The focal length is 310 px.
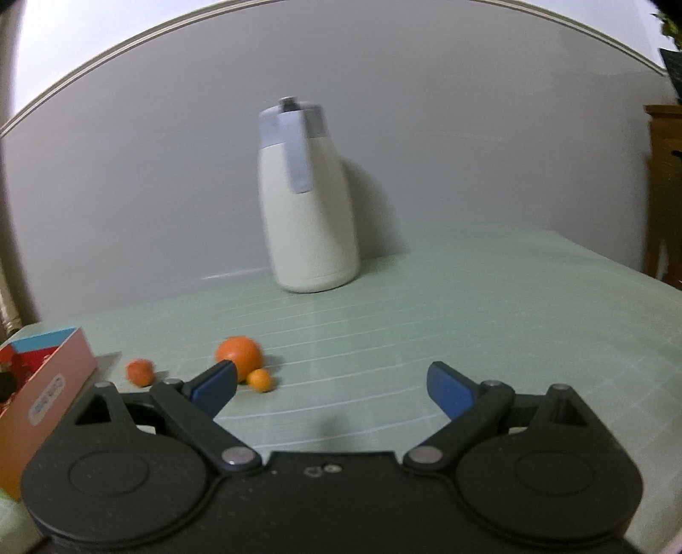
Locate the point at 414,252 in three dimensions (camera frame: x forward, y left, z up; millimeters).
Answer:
(558, -146, 68)

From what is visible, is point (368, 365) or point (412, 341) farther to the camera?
point (412, 341)

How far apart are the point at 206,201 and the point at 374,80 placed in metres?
0.37

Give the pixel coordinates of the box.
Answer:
(56, 375)

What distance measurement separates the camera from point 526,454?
0.166ft

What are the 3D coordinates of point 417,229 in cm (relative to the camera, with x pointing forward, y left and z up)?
(55.9, -15.4, 11.1)

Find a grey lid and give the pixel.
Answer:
[270, 128]

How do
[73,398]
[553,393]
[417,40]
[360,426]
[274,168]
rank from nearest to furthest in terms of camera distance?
[553,393]
[360,426]
[73,398]
[274,168]
[417,40]

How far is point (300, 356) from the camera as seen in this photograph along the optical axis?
303mm

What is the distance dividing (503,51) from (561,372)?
2.044ft

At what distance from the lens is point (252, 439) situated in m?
0.20

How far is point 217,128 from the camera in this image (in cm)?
48.2

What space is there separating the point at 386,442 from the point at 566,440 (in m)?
0.15

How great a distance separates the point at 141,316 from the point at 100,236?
0.24 metres

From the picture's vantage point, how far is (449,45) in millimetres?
438

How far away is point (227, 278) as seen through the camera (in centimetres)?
57.2

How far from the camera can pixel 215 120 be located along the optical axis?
1.566 ft

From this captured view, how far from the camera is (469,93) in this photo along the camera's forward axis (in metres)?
0.47

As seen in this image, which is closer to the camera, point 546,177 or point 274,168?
point 274,168
